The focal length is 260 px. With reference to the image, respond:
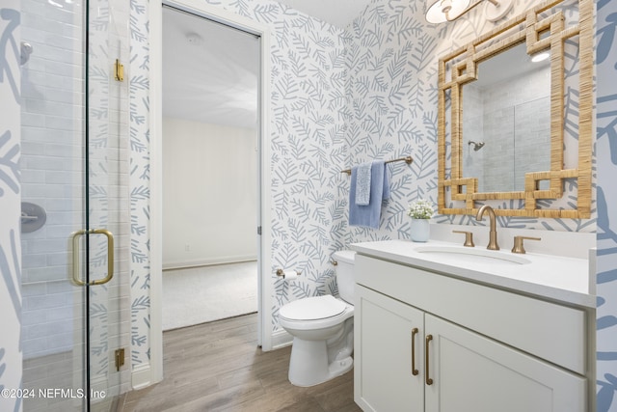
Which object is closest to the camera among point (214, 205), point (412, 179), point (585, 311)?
point (585, 311)

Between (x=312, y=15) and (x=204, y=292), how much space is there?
3.03m

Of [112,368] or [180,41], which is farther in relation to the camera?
[180,41]

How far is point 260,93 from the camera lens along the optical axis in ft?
6.23

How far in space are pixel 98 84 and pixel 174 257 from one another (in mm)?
3571

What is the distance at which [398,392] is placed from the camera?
1049mm

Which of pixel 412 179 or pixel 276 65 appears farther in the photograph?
pixel 276 65

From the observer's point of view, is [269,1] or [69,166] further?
[269,1]

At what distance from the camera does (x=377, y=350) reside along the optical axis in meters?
1.15

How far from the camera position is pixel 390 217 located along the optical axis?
5.82ft

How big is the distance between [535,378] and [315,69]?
2171mm

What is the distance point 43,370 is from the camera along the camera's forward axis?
791mm

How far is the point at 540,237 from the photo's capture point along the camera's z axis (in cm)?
104

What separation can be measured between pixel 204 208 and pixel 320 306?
11.1ft

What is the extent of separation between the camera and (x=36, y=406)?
0.73 m

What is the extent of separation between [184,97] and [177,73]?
2.11 feet

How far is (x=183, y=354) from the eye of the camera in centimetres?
183

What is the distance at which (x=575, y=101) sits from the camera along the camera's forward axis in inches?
38.3

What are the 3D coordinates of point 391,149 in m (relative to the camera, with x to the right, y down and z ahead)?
(0.57, -0.39, 1.77)

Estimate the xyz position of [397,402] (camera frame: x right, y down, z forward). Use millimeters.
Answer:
(365, 804, 1055)

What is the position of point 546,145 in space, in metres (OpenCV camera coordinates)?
(0.97, -0.25, 1.05)

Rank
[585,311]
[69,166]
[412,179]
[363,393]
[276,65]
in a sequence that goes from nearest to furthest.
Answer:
[585,311]
[69,166]
[363,393]
[412,179]
[276,65]

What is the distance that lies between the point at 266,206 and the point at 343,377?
1208 mm
